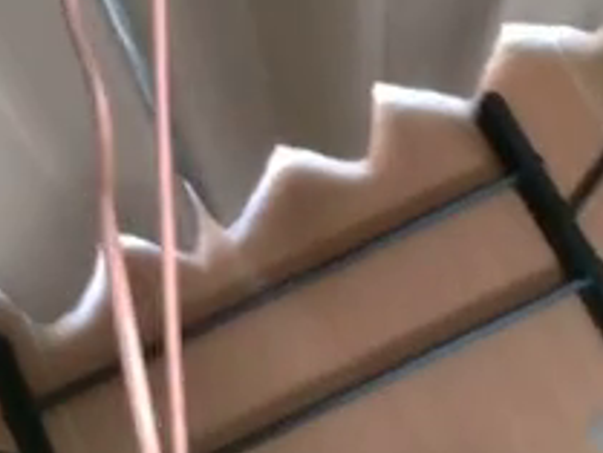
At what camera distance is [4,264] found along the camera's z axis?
1022mm

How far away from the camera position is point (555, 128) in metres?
1.35

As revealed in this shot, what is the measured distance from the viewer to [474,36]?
116.9 centimetres

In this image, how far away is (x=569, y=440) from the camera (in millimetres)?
1218

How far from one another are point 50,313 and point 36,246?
0.17m

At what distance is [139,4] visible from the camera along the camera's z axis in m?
0.71

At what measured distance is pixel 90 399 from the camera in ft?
4.12

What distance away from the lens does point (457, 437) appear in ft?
4.02

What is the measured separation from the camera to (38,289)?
3.771ft

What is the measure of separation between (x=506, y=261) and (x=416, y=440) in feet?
0.89

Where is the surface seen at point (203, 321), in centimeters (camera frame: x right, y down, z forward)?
(-13.6, 13.1, 127.6)

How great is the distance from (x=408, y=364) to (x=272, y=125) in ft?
1.18

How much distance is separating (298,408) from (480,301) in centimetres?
28.1

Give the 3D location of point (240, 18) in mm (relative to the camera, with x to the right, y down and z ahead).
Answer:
(-62, -204, 938)

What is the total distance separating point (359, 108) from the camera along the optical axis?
3.757ft

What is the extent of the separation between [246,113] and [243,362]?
1.174 ft

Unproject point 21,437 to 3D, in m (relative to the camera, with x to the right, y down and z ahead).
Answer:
(-0.372, 0.280, 1.216)

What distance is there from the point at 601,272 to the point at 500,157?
0.21 m
